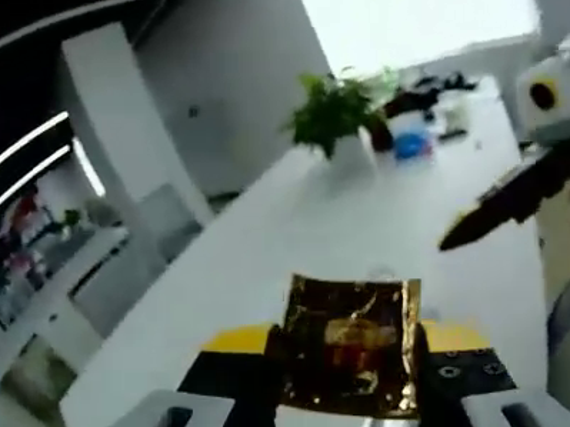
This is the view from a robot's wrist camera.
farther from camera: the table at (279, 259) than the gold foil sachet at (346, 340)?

Yes

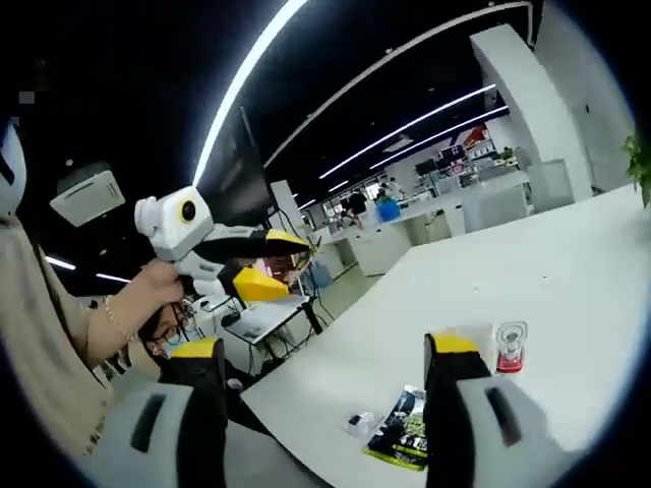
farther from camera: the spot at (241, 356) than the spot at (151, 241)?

Yes

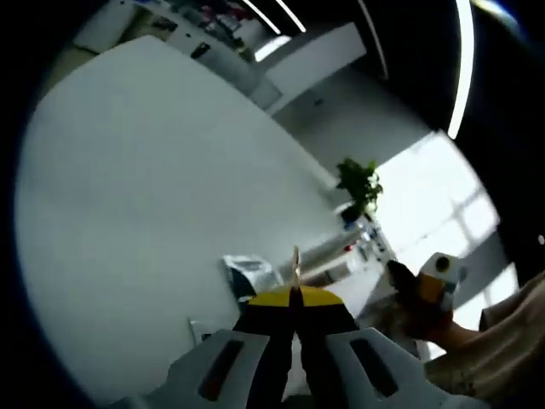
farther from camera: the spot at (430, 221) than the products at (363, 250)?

Yes

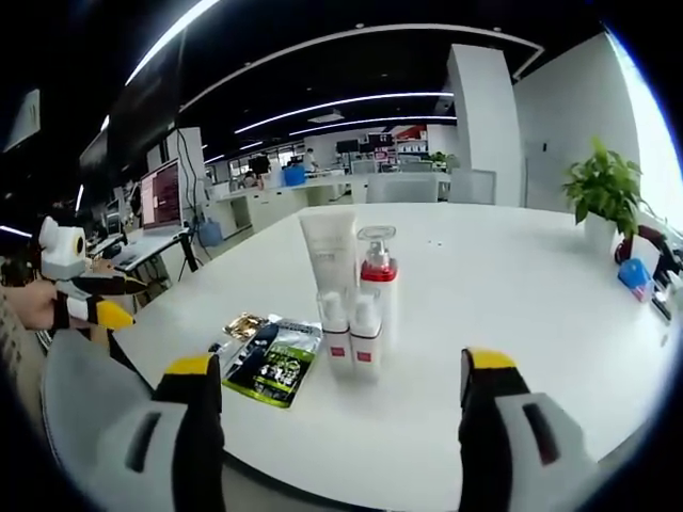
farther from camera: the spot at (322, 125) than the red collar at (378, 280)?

Yes

